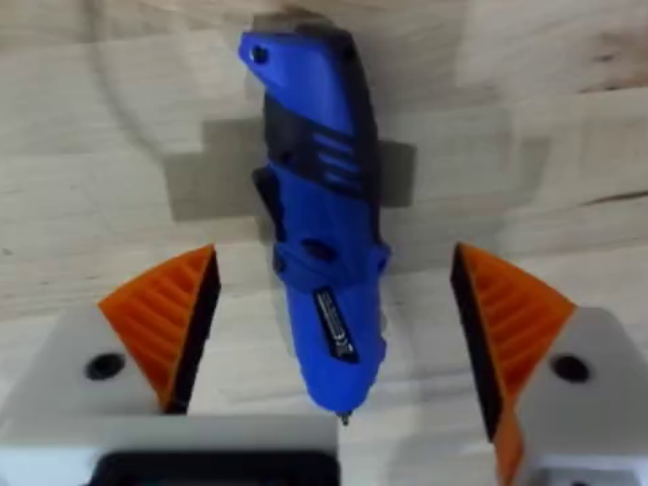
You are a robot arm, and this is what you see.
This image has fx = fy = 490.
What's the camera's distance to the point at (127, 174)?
23.3 cm.
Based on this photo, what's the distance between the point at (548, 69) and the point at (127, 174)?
19.9 cm.
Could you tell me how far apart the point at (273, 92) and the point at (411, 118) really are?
7.3 cm.
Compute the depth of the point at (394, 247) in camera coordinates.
26.6 cm.
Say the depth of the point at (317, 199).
20.4 cm.
